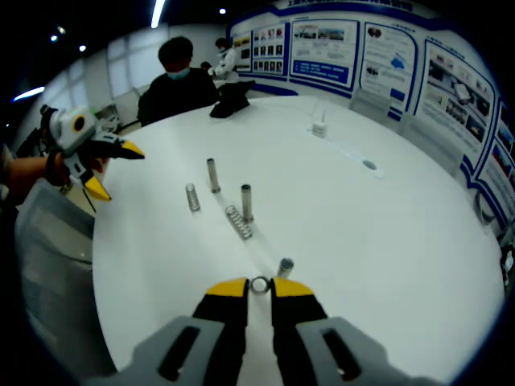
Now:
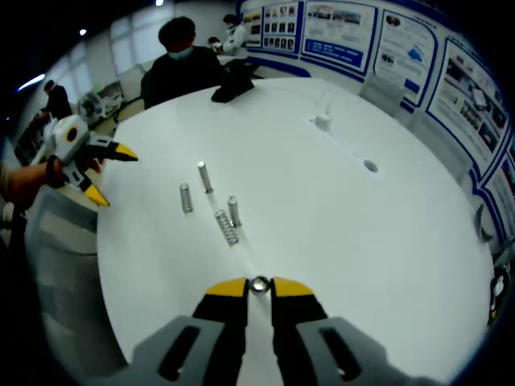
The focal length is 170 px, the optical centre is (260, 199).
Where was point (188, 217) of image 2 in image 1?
[195, 216]
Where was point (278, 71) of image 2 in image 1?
[268, 93]
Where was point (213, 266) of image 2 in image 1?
[225, 263]
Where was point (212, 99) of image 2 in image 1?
[211, 115]
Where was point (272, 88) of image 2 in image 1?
[266, 104]
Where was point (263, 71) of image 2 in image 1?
[254, 94]
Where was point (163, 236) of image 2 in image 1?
[167, 235]
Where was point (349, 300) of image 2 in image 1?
[375, 286]
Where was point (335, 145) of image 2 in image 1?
[333, 149]
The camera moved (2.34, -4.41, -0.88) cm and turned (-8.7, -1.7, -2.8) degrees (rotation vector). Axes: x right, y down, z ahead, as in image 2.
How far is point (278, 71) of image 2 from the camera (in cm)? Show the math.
Same point in image 1: (268, 93)
Lens distortion: too large to triangulate
Depth ≈ 257.6 cm
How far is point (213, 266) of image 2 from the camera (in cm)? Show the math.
Same point in image 1: (225, 263)
Lens distortion: too large to triangulate
Depth ≈ 20.2 cm
